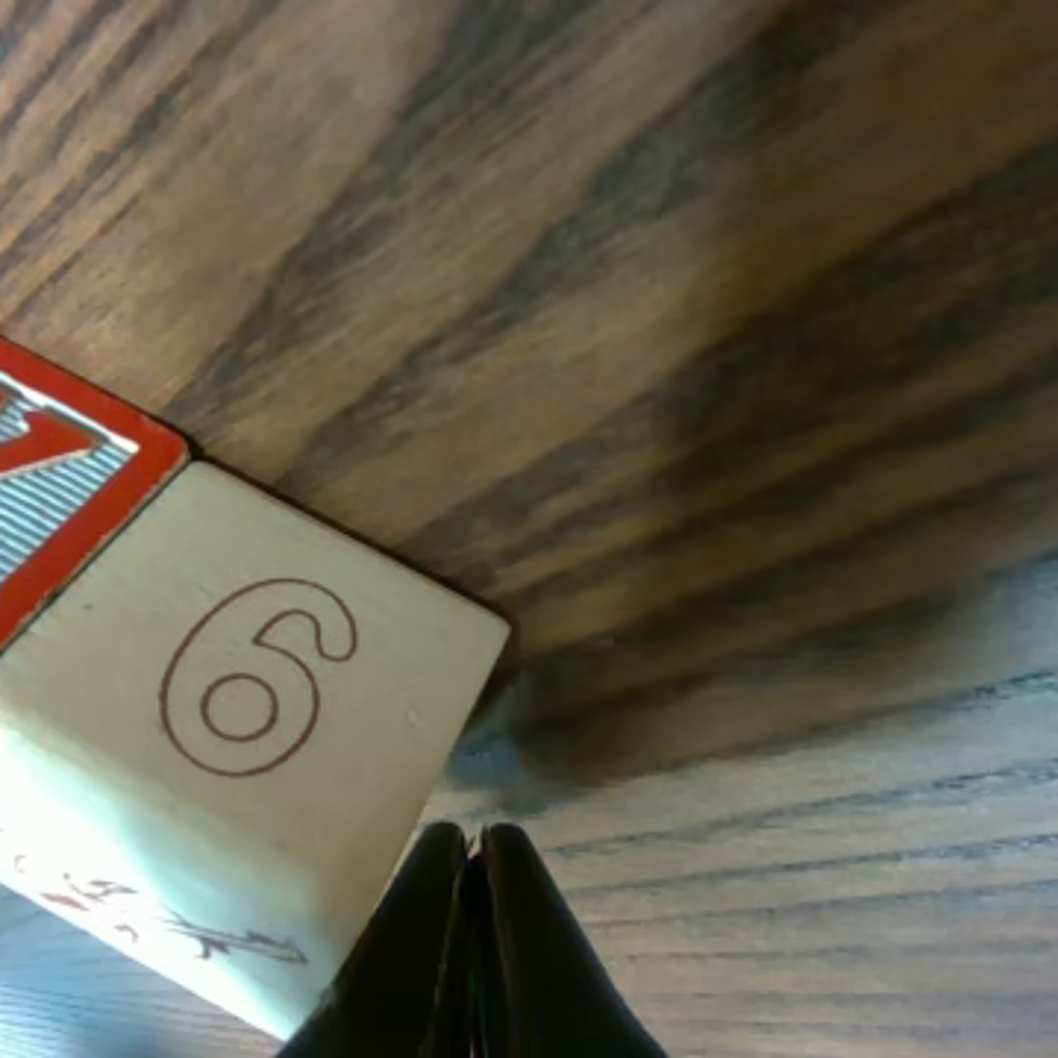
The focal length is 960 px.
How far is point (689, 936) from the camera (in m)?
0.10
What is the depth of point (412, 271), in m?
0.06
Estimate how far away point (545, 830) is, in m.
0.10
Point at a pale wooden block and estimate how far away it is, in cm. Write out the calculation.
Position in the image: (210, 724)
Opposite edges: (33, 626), (403, 836)
Apparent size = sqrt((403 - 33)^2 + (836 - 626)^2) = 425 px
True size ≈ 3.0 cm
Distance = focal length * true size / apparent size = 960 * 3.0 / 425 = 6.8 cm
